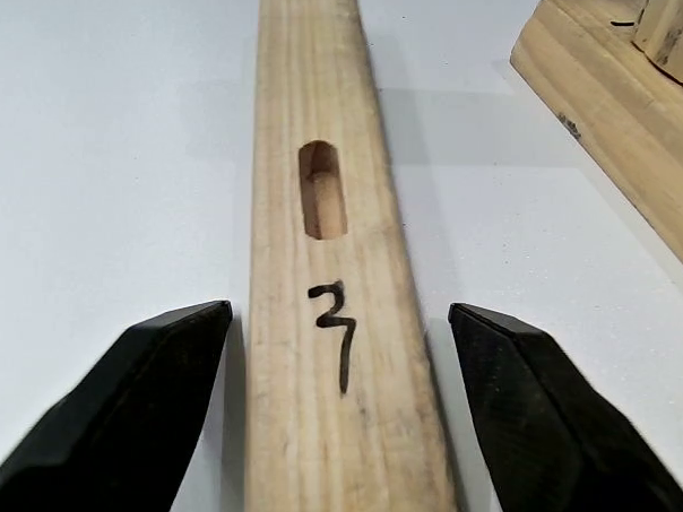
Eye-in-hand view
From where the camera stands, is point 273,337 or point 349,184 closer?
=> point 273,337
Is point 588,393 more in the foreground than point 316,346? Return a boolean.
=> true
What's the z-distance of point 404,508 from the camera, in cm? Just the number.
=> 6.2
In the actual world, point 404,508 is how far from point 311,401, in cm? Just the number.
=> 2.8
